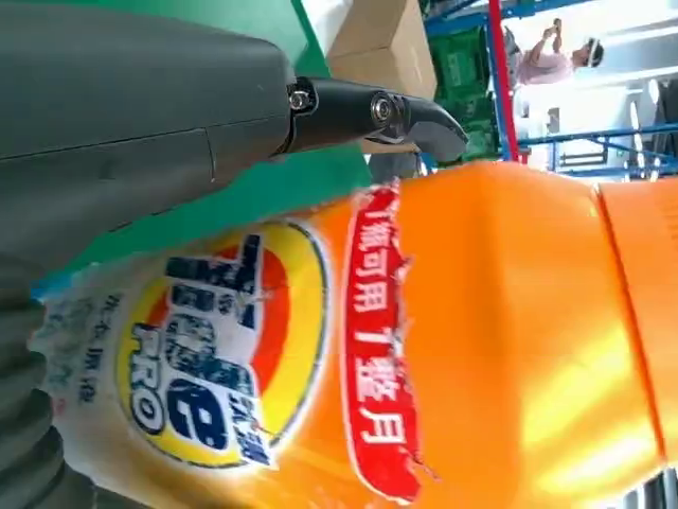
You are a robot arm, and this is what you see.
(1) Which sits further from the lens, point 321,67 or point 444,92? Tell me briefly.
Solution: That's point 444,92.
(2) I want to know how far point 315,60 is from the camera. Give it in cm. Tell me briefly.
Solution: Depth: 70.0 centimeters.
(3) Roughly how far is point 129,235 from point 315,60 in the actual scene in cm? Tell me briefly.
Solution: 44.1 centimeters or so.
(4) Looking at this photo, what's the depth of point 129,235 in cm? Tell me briefly.
Solution: It's 39.4 centimeters away.
(5) What distance is point 152,235 from the camera at in cm? Tell me briefly.
Solution: That's 41.3 centimeters.
(6) Any idea how far point 444,92 is from point 321,67 in cm? Tell me briefly.
Solution: My estimate is 201.8 centimeters.
